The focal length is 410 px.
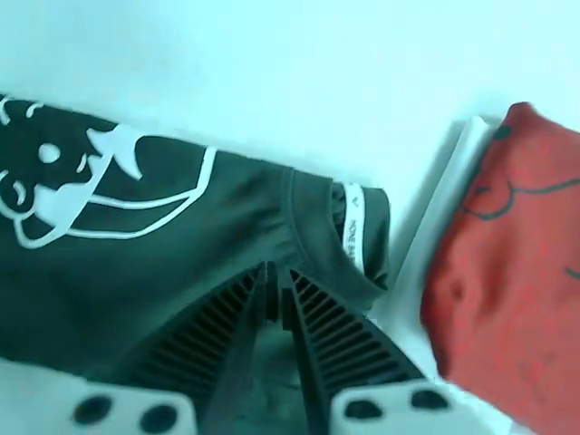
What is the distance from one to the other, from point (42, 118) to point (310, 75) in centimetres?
14.2

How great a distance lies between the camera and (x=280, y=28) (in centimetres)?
22.0

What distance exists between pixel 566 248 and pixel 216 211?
18.0 cm

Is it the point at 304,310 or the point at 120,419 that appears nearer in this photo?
the point at 120,419

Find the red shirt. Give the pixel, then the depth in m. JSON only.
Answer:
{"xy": [507, 273], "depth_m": 0.205}

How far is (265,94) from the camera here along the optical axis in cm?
22.4

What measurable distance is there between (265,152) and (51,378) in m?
0.178

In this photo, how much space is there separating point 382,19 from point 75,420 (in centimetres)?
22.5

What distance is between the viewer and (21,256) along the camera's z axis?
8.48 inches

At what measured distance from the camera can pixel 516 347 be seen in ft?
0.685

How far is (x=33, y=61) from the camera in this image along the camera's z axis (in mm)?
214

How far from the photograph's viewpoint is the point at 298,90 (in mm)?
224

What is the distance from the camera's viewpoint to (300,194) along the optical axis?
0.694ft

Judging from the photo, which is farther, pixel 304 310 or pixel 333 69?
pixel 333 69

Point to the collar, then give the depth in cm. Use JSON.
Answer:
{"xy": [358, 227], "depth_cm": 21.6}

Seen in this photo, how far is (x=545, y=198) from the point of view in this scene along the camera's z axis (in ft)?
0.668

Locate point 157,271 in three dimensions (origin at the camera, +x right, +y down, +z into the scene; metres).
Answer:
(-0.076, 0.029, 0.221)

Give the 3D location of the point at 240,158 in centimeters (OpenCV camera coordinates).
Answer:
(-3.1, -3.2, 21.7)

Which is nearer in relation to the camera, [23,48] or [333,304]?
[333,304]
